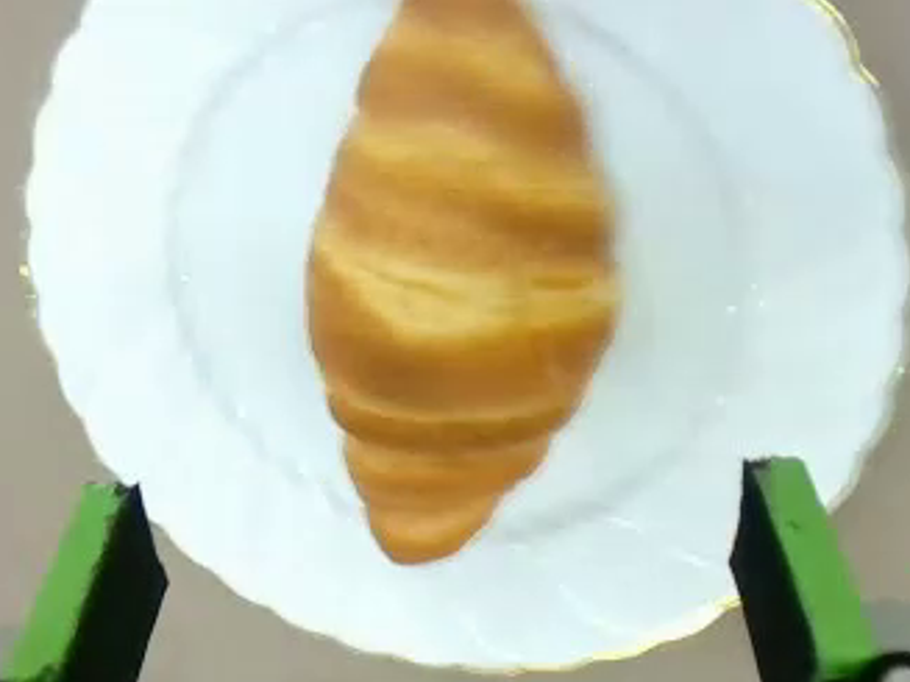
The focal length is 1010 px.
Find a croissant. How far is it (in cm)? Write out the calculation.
Pixel: (460, 290)
Edges: (310, 263), (613, 263)
Size in pixels = 613 - 310 = 303 px
Real size: about 6.5 cm
Depth = focal length * real size / size in pixels = 1010 * 6.5 / 303 = 21.7 cm
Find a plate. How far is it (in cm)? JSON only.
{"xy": [196, 115], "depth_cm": 23.8}
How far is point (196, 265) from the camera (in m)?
0.252
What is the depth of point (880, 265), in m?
0.213
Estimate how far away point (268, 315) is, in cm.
25.3
